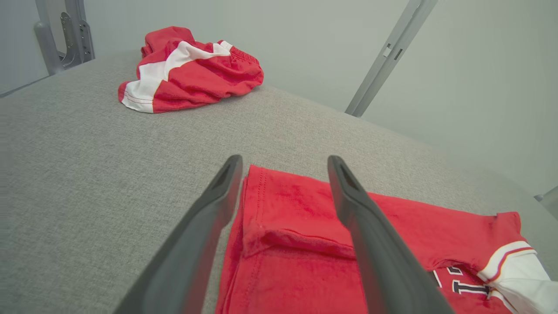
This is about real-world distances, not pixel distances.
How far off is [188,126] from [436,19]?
0.686 metres

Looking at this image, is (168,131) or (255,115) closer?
(168,131)

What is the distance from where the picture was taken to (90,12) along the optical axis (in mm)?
624

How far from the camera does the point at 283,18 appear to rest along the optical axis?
23.65 inches

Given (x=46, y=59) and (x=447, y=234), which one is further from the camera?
(x=46, y=59)

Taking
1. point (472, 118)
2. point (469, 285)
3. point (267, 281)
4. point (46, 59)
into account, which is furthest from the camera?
point (472, 118)

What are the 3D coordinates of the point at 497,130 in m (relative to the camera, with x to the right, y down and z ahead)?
(0.772, -0.070, 0.719)

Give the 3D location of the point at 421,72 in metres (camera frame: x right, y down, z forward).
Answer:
(0.440, -0.238, 0.644)

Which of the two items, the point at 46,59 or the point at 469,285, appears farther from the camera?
the point at 46,59

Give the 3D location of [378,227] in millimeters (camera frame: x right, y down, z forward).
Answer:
(34, 26, 72)

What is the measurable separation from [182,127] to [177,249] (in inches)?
8.73

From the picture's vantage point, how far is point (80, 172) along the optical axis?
7.22 inches

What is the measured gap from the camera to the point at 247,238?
0.173m

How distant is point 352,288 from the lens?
17.9 cm

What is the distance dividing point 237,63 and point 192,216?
36.1cm

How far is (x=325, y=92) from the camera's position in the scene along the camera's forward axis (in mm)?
733

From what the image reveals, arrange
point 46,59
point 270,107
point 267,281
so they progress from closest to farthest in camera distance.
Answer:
1. point 267,281
2. point 270,107
3. point 46,59

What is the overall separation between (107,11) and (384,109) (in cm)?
92.9

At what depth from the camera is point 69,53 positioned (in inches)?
26.26

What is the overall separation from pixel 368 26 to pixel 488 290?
63.0 centimetres

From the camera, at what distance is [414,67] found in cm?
63.8

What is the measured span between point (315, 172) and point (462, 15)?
2.091 ft

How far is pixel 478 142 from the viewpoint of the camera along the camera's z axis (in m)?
0.756
